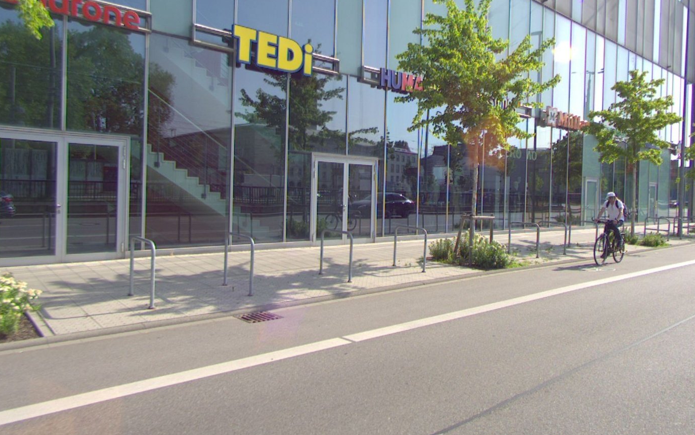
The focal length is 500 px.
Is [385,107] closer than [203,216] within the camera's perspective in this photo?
No

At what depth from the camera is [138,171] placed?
12086mm

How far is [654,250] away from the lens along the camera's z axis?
1578cm

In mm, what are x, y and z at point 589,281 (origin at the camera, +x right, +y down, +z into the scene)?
(4515, 1135, 9417)

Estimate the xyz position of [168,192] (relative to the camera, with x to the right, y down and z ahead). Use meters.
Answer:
(-4.62, -0.62, 12.90)

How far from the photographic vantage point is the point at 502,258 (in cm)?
1137

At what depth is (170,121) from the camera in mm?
13457

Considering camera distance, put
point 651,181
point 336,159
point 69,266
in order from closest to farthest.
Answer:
1. point 69,266
2. point 336,159
3. point 651,181

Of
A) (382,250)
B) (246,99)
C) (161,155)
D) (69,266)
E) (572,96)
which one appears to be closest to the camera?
(69,266)

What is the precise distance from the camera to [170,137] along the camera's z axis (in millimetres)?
13366

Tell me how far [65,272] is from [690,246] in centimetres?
1852

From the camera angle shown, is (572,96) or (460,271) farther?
(572,96)

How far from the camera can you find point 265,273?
30.4 feet

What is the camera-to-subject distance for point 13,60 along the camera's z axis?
8.90 meters

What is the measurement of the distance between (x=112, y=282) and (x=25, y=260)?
2445mm

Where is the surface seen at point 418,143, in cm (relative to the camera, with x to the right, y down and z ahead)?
(223, -225, 1570)

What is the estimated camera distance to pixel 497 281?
9345mm

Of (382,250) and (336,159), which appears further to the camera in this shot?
(336,159)

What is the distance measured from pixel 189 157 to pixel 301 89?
173 inches

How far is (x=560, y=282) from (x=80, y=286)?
8.09m

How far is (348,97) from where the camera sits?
45.3ft

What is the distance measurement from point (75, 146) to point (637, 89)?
1752 cm

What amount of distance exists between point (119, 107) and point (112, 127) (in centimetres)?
47
